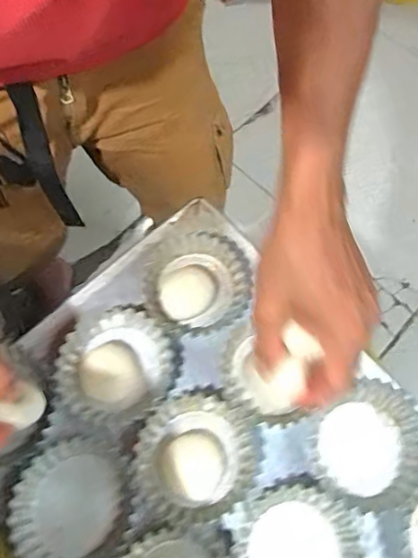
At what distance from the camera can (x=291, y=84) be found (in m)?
0.32

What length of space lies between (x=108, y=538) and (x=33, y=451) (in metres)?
0.10

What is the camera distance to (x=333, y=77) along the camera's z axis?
0.30 m

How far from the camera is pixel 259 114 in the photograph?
1308 mm

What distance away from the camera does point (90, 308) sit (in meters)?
0.53

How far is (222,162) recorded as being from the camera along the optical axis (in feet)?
2.33

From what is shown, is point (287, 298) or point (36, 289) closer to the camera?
point (287, 298)

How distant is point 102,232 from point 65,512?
880 millimetres

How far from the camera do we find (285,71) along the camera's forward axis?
0.32m

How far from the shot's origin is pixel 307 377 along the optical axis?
370 mm

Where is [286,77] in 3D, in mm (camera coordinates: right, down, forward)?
(50, -128, 318)

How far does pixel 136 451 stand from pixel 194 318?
12.9cm

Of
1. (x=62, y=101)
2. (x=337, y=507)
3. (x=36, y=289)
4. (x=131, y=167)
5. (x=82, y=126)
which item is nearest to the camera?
(x=337, y=507)

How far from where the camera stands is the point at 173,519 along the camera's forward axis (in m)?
0.45

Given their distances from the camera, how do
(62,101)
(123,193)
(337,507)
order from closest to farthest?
(337,507) → (62,101) → (123,193)

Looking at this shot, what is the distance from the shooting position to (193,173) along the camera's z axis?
26.07 inches

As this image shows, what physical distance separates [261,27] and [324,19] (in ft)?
3.73

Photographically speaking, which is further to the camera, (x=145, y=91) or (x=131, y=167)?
(x=131, y=167)

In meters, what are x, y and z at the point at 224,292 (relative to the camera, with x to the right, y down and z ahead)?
(0.016, 0.012, 0.533)

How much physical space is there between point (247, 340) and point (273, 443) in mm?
94

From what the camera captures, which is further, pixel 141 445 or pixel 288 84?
pixel 141 445

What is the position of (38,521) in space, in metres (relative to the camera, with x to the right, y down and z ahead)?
(-0.141, 0.198, 0.465)

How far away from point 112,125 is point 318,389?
373 millimetres
